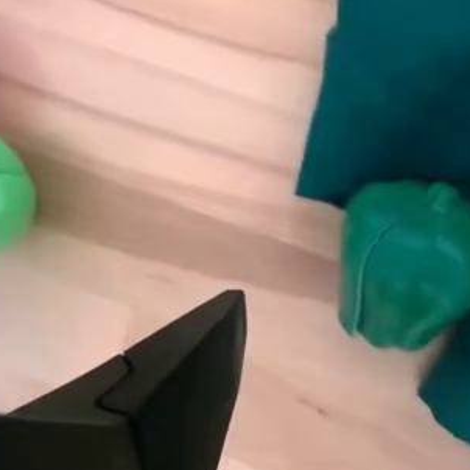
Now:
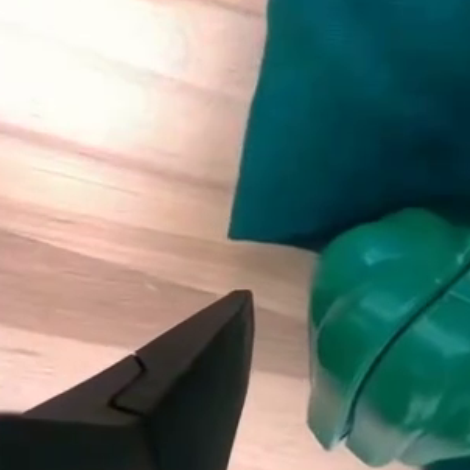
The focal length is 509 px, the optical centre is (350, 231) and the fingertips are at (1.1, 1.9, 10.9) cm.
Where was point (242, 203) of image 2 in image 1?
[303, 175]
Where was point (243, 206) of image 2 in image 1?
[304, 177]
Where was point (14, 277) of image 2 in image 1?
[161, 227]
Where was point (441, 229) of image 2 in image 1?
[418, 184]
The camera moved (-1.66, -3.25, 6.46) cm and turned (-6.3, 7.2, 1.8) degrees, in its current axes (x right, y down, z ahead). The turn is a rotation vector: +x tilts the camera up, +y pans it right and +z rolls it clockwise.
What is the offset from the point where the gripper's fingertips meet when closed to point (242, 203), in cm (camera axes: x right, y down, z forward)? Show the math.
Same point in image 1: (303, 175)
Lens distortion: small
With the camera's turn undone = (303, 175) rotated by (6.3, -7.2, -1.8) degrees = (233, 118)
Parallax in y = 118 − 203 = -85 px
Pixels from centre = 118 − 231 = -113 px
Depth = (focal length × move down − pixels from centre × move ahead) / parallax = (509 × (-3.25) − (-113) × 6.46) / (-85) = (-1654.25 − (-729.98)) / (-85) = -924.27 / (-85) = 10.9 cm
Right of the camera = (x − centre x) × depth / focal length = (242 − 350) × 10.9 / 509 = -2.3 cm
Down from the camera = (y − centre y) × depth / focal length = (203 − 231) × 10.9 / 509 = -0.6 cm
From the fingertips = (right, down, depth) − fingertips = (-2.3, -0.6, 10.9) − (1.1, 1.9, 10.9) = (-3.4, -2.5, 0.0) cm
Between the fingers? no
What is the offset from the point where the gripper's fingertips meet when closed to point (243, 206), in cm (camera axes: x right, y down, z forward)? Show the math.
Same point in image 1: (304, 177)
Lens distortion: small
With the camera's turn undone = (304, 177) rotated by (6.3, -7.2, -1.8) degrees = (234, 120)
Parallax in y = 120 − 206 = -86 px
Pixels from centre = 120 − 231 = -111 px
Depth = (focal length × move down − pixels from centre × move ahead) / parallax = (509 × (-3.25) − (-111) × 6.46) / (-86) = (-1654.25 − (-717.06)) / (-86) = -937.19 / (-86) = 10.9 cm
Right of the camera = (x − centre x) × depth / focal length = (243 − 350) × 10.9 / 509 = -2.3 cm
Down from the camera = (y − centre y) × depth / focal length = (206 − 231) × 10.9 / 509 = -0.5 cm
From the fingertips = (right, down, depth) − fingertips = (-2.3, -0.5, 10.9) − (1.1, 1.9, 10.9) = (-3.4, -2.4, 0.0) cm
Between the fingers? no
